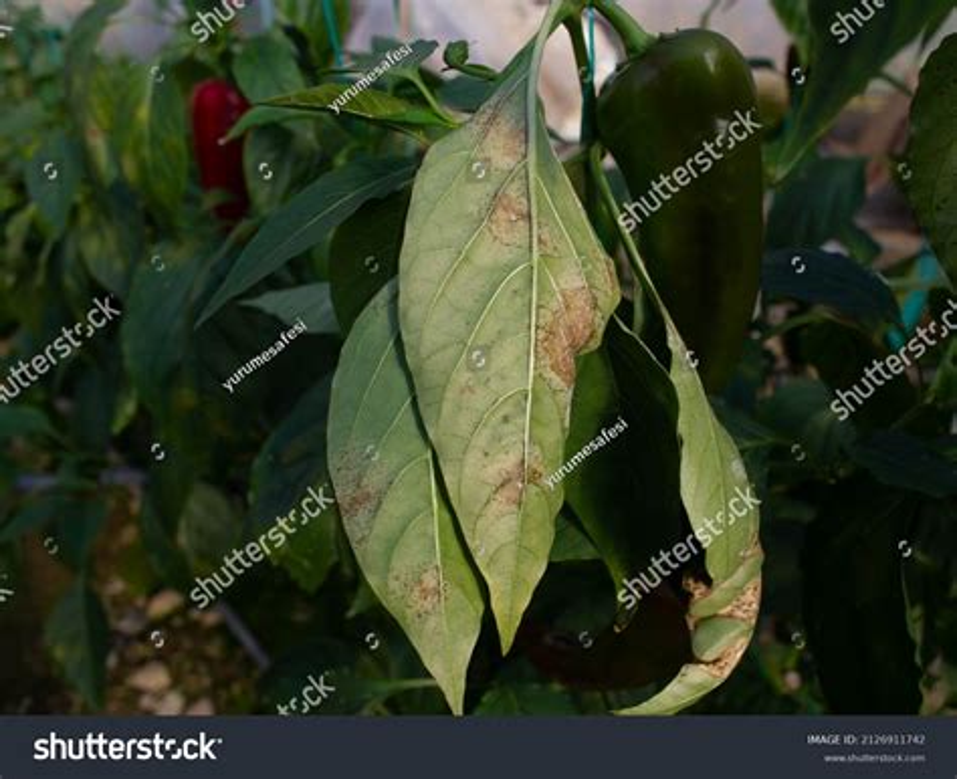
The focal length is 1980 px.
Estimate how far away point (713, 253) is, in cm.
53.8
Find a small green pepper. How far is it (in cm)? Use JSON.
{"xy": [691, 184], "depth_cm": 53.3}
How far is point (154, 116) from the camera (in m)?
0.796
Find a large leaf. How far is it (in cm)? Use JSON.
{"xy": [503, 327], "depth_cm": 45.5}
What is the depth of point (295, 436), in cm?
69.4
